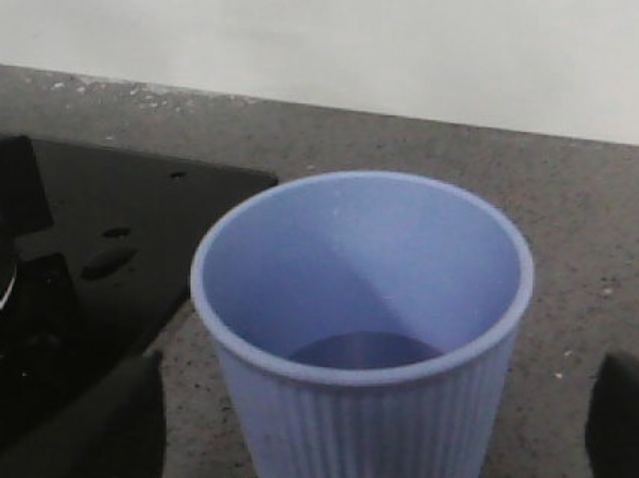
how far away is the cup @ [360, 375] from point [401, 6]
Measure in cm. 32.5
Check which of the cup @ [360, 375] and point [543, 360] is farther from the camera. point [543, 360]
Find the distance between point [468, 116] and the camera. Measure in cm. 45.9
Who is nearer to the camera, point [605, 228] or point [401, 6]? point [605, 228]
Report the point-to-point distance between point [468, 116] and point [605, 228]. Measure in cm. 12.4
